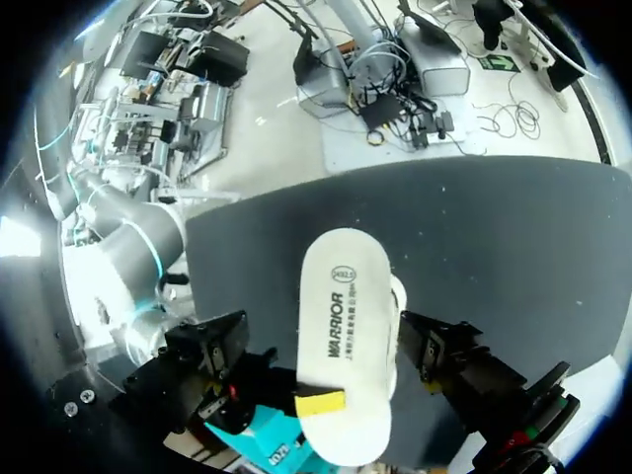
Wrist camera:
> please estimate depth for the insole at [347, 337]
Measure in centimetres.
13.9 cm
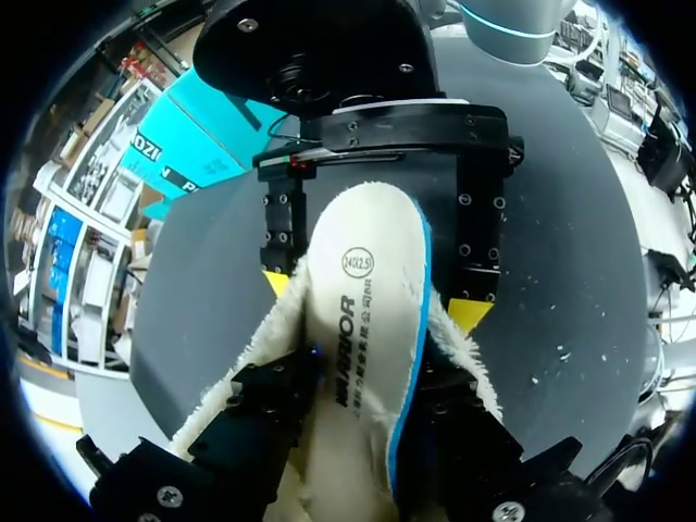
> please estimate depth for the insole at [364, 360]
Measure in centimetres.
8.7 cm
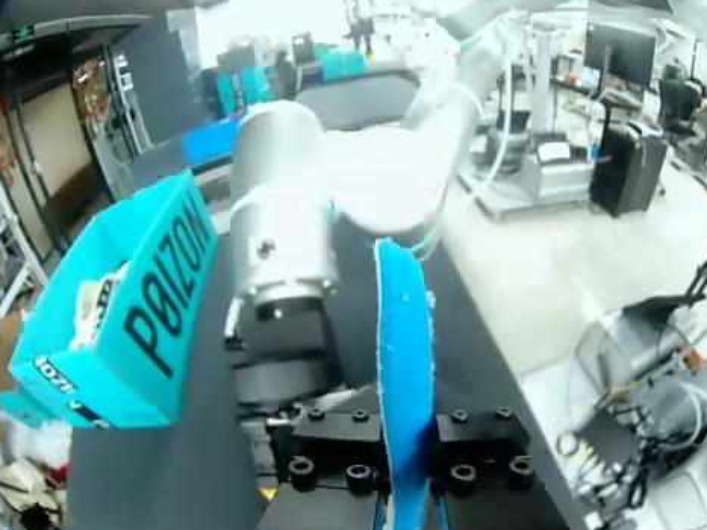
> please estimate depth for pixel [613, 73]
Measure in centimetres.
117.2 cm
